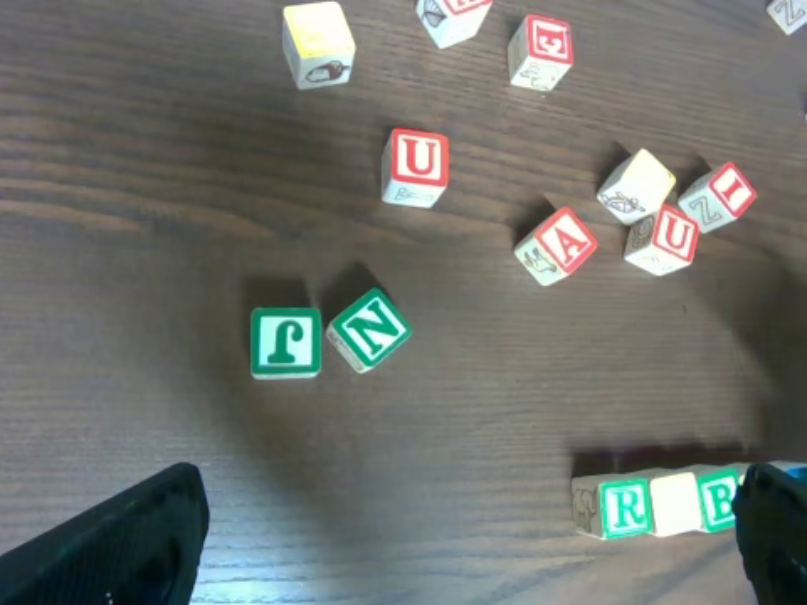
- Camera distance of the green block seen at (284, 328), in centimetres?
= 24.9
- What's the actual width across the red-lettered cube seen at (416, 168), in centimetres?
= 3.4
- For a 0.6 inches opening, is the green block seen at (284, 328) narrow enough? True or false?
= false
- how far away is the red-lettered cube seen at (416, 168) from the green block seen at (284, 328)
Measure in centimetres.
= 10.6
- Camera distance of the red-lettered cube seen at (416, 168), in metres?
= 0.285
